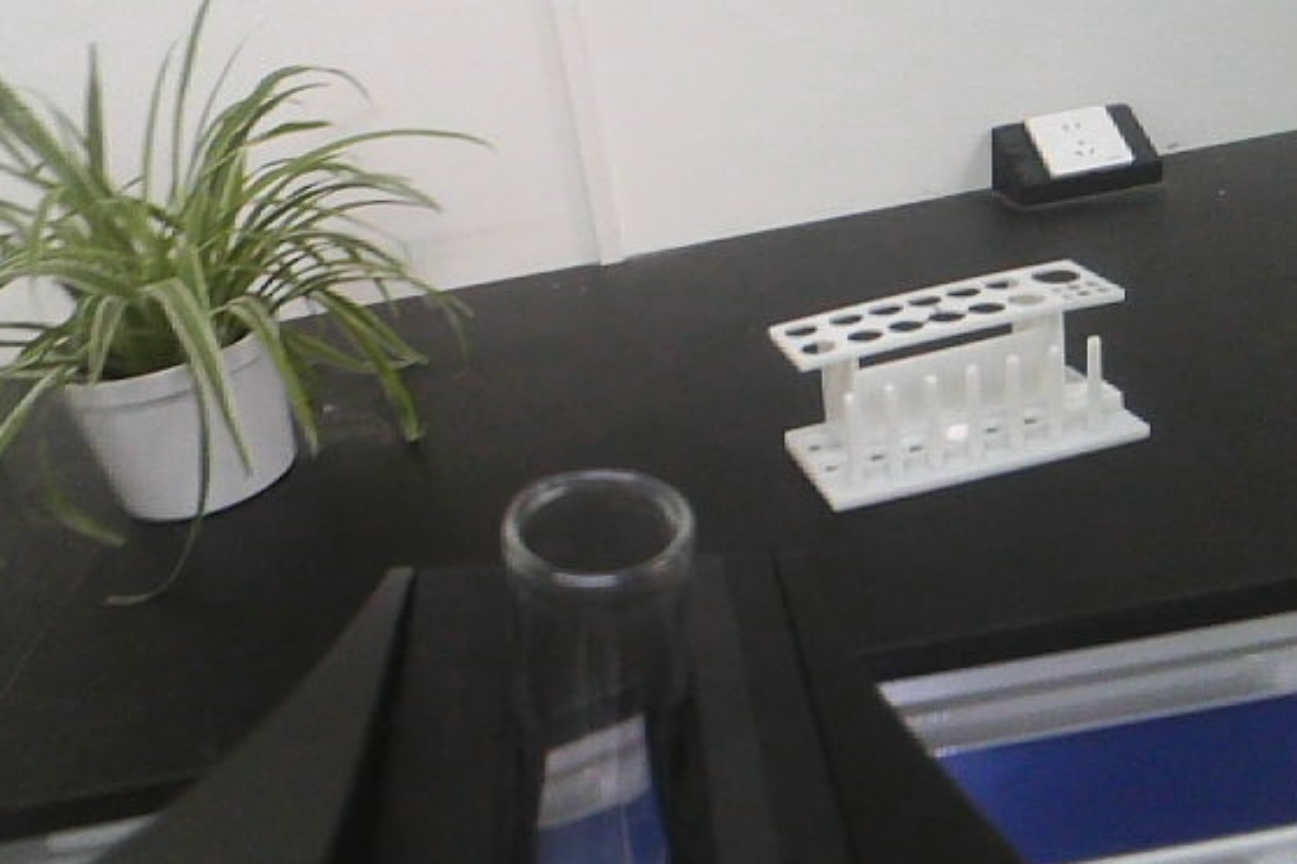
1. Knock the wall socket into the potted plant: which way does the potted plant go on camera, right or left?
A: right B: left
B
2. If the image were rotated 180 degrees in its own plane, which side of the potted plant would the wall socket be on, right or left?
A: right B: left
B
